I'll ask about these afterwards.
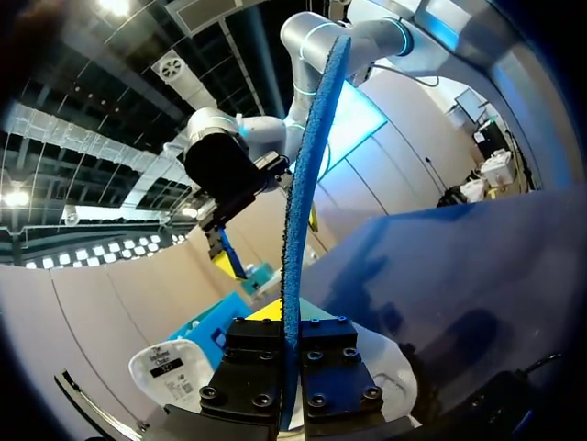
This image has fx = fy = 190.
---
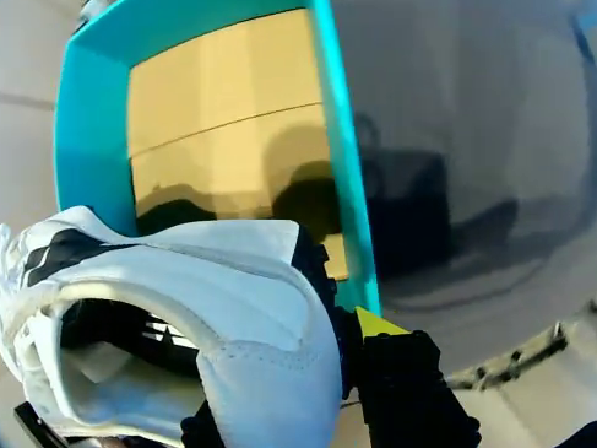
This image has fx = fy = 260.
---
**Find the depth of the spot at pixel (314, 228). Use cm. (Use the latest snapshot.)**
30 centimeters

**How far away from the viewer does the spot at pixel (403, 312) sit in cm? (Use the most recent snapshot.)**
32 centimeters

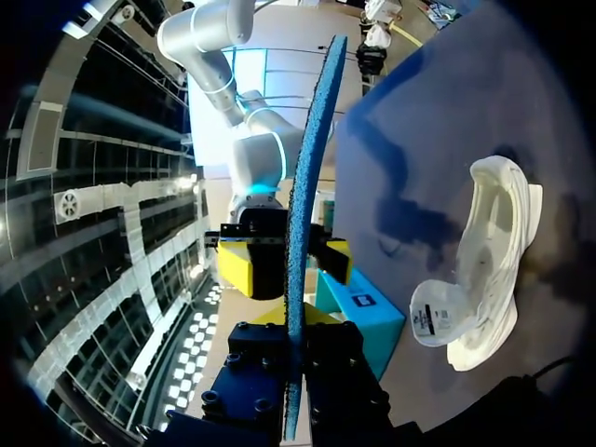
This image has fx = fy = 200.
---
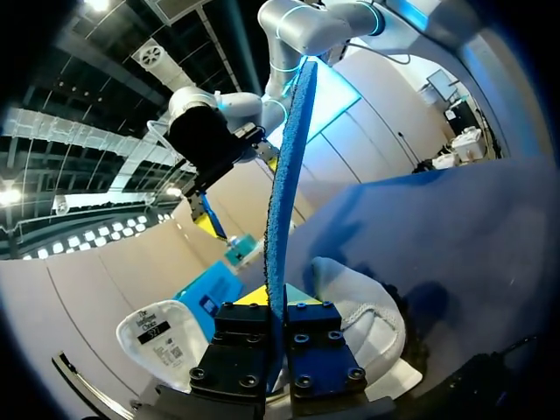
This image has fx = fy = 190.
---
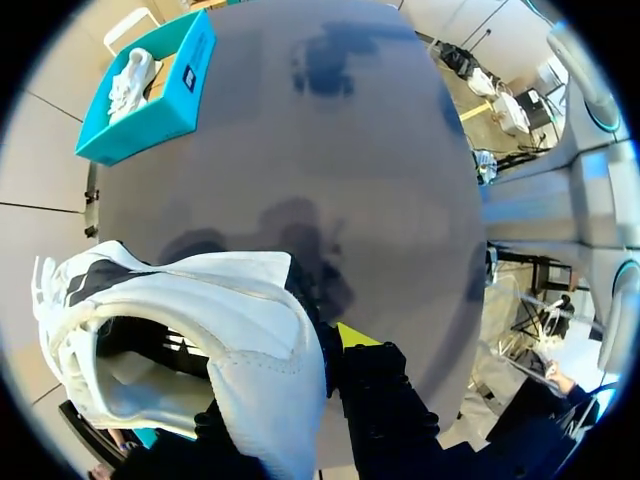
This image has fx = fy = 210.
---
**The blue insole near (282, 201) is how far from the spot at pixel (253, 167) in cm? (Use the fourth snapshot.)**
225 centimeters

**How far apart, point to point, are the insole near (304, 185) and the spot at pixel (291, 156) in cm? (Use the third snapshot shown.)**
30 centimeters

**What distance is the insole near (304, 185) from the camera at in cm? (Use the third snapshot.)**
7 centimeters

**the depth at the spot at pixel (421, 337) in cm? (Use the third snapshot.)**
13 centimeters

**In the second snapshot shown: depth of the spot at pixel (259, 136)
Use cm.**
29 centimeters

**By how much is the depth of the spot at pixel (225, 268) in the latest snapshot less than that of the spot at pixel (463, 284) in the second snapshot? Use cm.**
19 centimeters

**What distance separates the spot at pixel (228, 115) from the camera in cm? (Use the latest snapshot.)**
35 centimeters

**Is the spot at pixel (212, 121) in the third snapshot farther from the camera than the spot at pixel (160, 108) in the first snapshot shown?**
No

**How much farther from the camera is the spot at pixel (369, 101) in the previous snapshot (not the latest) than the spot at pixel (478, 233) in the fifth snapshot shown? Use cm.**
141 centimeters

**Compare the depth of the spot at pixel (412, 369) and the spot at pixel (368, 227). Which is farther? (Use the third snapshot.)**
The spot at pixel (368, 227)

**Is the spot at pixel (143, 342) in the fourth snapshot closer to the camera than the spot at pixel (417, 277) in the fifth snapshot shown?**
Yes

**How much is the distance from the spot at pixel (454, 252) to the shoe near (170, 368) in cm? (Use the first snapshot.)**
39 centimeters

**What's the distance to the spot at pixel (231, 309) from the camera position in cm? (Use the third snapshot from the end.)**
249 centimeters

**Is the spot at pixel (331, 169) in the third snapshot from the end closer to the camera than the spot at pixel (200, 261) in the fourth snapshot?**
Yes

